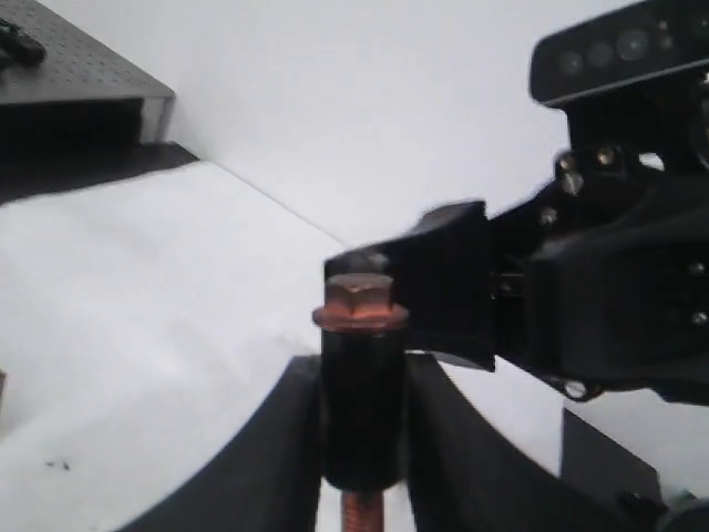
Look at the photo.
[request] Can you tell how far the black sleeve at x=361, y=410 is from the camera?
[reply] roughly 4.1 inches
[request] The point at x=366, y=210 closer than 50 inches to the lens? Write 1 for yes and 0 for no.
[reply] 1
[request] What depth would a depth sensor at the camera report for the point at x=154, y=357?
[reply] roughly 19.4 inches
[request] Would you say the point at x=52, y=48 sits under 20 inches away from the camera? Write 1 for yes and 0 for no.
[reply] 0
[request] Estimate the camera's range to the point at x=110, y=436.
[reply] roughly 16.4 inches
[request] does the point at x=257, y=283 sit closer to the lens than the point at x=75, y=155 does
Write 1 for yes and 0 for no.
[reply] 1
